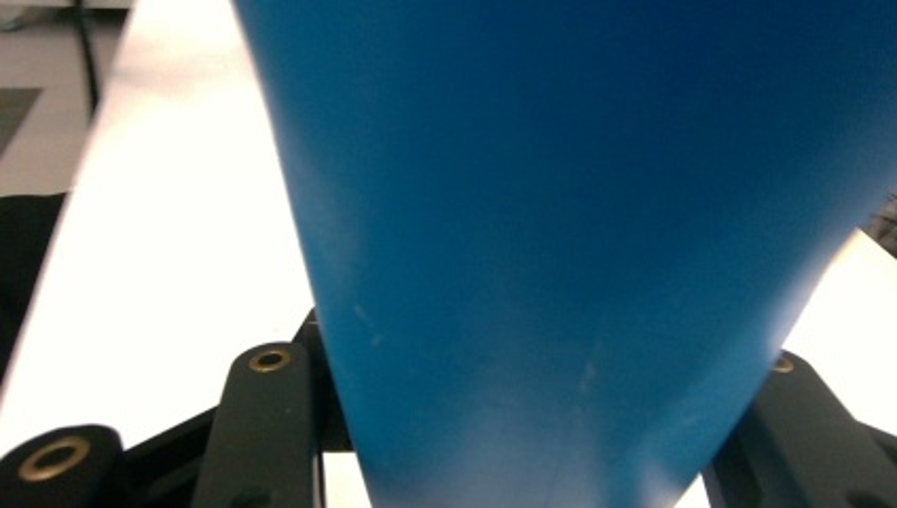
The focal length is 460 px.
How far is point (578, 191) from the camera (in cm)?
3.9
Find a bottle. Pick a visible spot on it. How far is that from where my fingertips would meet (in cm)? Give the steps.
Where the fingertips would meet: pixel (483, 289), depth: about 11.2 cm
Bottle: pixel (572, 191), depth: about 3.9 cm
Ahead = object depth - fingertip depth = 3.9 - 11.2 = -7.3 cm
Right of the fingertips: about 0.2 cm
Down from the fingertips: about -1.4 cm
Straight-line distance = sqrt(ahead^2 + right^2 + down^2) = sqrt((-7.3)^2 + 0.2^2 + (-1.4)^2) = 7.4 cm
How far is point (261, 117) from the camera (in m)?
0.367
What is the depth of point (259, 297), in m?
0.256
